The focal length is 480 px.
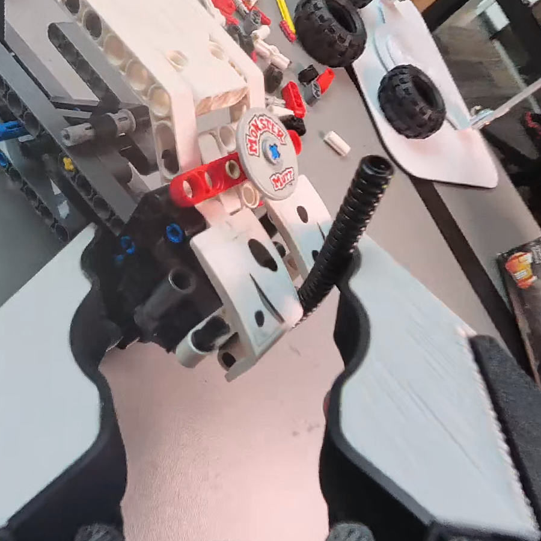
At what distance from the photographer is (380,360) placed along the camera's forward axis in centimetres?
8.8

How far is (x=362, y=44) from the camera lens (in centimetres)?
33.9

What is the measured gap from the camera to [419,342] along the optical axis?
3.67 inches

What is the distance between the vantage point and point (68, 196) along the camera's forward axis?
0.14m

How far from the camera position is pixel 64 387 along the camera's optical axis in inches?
3.04

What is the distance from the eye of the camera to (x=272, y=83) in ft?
0.94

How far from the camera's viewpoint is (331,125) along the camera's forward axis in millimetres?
320

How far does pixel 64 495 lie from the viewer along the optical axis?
0.206 feet

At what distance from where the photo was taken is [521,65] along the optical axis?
139.43 inches

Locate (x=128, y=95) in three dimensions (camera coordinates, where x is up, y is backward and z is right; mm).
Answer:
(53, -142, -43)

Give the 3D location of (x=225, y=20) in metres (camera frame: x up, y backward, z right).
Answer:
(0.146, -0.280, -0.028)
